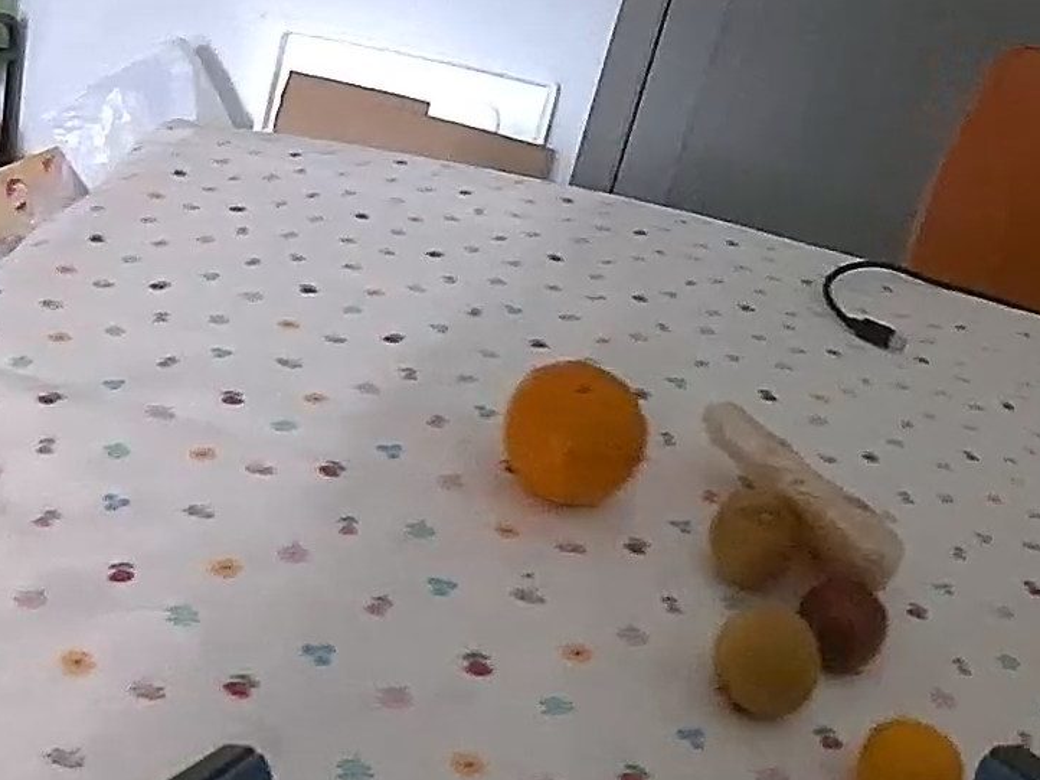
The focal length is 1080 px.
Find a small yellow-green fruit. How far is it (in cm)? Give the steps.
Location: (769, 659)
Edges: (767, 606), (767, 718)
Size in the image = 718 - 606 = 112 px
Actual size ≈ 2.8 cm
Distance from the camera = focal length × actual size / size in the image = 1080 × 2.8 / 112 = 27.0 cm
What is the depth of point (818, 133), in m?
1.720
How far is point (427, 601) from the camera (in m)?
0.265
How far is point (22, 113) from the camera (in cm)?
158.6
